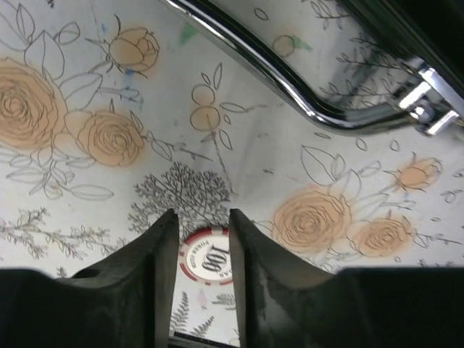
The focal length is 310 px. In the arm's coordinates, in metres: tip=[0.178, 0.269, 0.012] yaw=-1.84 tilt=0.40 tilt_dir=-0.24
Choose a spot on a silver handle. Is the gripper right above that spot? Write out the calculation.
Silver handle: at (378, 119)
Going straight down, the gripper lands at: (203, 206)
Error right in the picture: about 0.064 m
Error up in the picture: about 0.052 m
Picture right, in the arm's axes = (cos(yaw), sin(yaw)) = (cos(-1.84), sin(-1.84)) = (-0.266, -0.964)
Picture up, in the arm's axes = (-sin(yaw), cos(yaw)) = (0.964, -0.266)
Move = error right * picture right + error up * picture up = 0.064 * (-0.266, -0.964) + 0.052 * (0.964, -0.266) = (0.033, -0.076) m
Goal = tip + move = (0.178, 0.269) + (0.033, -0.076) = (0.211, 0.193) m
Length of the move = sqrt(0.033^2 + (-0.076)^2) = 0.083 m
Lined up (within 0.02 m)? 0.083 >= 0.02, so no
